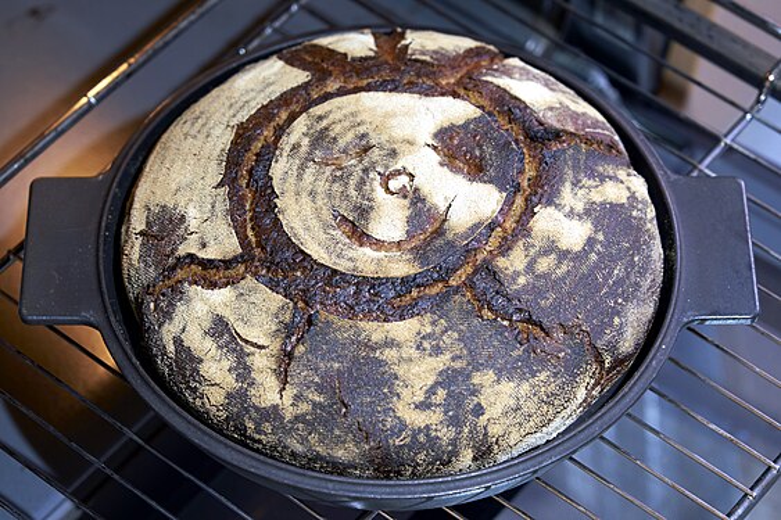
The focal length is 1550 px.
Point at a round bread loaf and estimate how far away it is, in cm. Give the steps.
Pixel: (390, 255)
Endpoints: (124, 255), (661, 255)
Span in the image = 661 − 124 = 537 px
True span ≈ 24.9 cm
Distance from the camera = focal length × true span / span in the image = 1550 × 24.9 / 537 = 71.9 cm
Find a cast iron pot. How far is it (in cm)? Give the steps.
Pixel: (103, 301)
Endpoints: (25, 290), (758, 312)
Span in the image = √((758 − 25)² + (312 − 290)²) = 733 px
True span ≈ 35.2 cm
Distance from the camera = focal length × true span / span in the image = 1550 × 35.2 / 733 = 74.4 cm
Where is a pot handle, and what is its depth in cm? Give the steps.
Pixel: (63, 251)
Endpoints: (57, 323), (70, 178)
Span in the image = √((70 − 57)² + (323 − 178)²) = 146 px
True span ≈ 7.1 cm
Distance from the camera = focal length × true span / span in the image = 1550 × 7.1 / 146 = 75.4 cm
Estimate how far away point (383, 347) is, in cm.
69.9
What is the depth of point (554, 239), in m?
0.719
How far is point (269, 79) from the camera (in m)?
0.778
